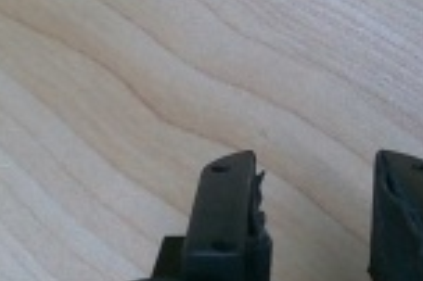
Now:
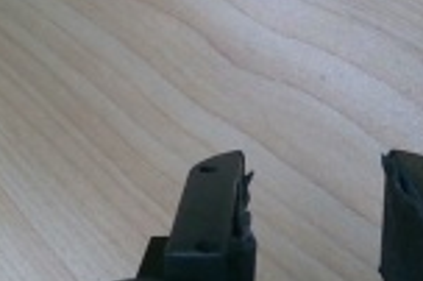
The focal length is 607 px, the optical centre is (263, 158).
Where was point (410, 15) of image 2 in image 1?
[368, 51]
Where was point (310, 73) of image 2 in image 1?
[249, 129]
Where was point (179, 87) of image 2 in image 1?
[96, 147]
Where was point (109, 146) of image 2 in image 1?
[17, 222]
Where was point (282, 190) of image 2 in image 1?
hidden
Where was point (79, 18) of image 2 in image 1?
out of view
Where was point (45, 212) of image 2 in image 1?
out of view
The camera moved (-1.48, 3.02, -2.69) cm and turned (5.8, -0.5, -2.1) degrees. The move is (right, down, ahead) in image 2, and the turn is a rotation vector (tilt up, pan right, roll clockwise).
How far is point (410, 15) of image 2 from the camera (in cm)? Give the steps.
Match in image 1: (368, 51)
Lens distortion: small
With the camera's turn undone = (368, 51) rotated by (-5.8, 0.5, 2.1) degrees = (375, 117)
Disparity in y = 117 − 15 = 102 px
Pixels from centre = 117 − 158 = -41 px
Depth = (focal length × move down − pixels from centre × move ahead) ÷ disparity = (607 × 3.02 − (-41) × (-2.69)) ÷ 102 = (1833.14 − 110.29) ÷ 102 = 1722.85 ÷ 102 = 16.9 cm
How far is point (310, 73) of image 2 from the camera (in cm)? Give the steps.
Match in image 1: (249, 129)
Lens distortion: small
With the camera's turn undone = (249, 129) rotated by (-5.8, 0.5, 2.1) degrees = (254, 190)
Disparity in y = 190 − 73 = 117 px
Pixels from centre = 190 − 158 = 32 px
Depth = (focal length × move down − pixels from centre × move ahead) ÷ disparity = (607 × 3.02 − 32 × (-2.69)) ÷ 117 = (1833.14 − (-86.08)) ÷ 117 = 1919.22 ÷ 117 = 16.4 cm
